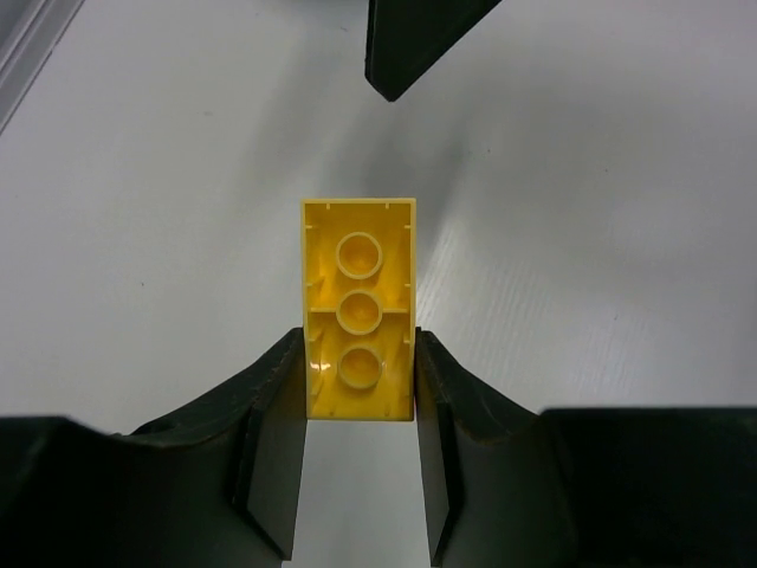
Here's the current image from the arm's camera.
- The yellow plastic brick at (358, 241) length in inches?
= 2.4
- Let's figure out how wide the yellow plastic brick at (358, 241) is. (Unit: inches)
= 1.2
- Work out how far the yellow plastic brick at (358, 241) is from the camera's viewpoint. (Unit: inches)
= 5.1
